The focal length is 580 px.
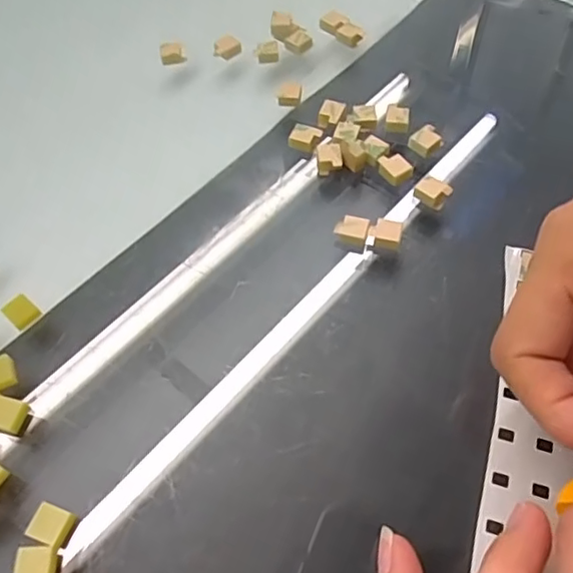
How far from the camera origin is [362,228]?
8.92 inches

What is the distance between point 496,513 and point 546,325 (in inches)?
2.41

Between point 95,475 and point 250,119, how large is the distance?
73.7cm

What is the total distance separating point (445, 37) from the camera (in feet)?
3.730

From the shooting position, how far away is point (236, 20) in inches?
35.31

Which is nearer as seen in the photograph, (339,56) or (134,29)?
(339,56)

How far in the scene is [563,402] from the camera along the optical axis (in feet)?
0.504

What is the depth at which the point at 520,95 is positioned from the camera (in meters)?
1.236

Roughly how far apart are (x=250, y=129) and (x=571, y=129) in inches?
48.69

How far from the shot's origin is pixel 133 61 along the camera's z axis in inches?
37.06

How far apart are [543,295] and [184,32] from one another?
2.891ft

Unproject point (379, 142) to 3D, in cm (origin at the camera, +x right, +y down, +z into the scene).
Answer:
(4.0, -6.2, 25.0)

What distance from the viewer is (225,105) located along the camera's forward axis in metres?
0.289

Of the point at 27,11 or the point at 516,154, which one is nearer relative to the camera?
the point at 27,11

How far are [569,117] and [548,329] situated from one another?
129.4cm

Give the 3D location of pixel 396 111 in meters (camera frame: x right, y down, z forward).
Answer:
(0.049, -0.078, 0.258)

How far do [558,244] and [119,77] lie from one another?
0.932m

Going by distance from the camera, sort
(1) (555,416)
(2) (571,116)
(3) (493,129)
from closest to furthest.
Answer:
(1) (555,416) → (3) (493,129) → (2) (571,116)

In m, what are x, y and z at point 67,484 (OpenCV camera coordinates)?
(-0.314, 0.284, 0.833)

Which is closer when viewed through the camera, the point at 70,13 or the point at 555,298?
the point at 555,298

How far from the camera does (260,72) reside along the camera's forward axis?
28.9 centimetres

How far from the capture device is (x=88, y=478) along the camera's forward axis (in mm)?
854

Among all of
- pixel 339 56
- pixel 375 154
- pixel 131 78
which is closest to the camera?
pixel 375 154
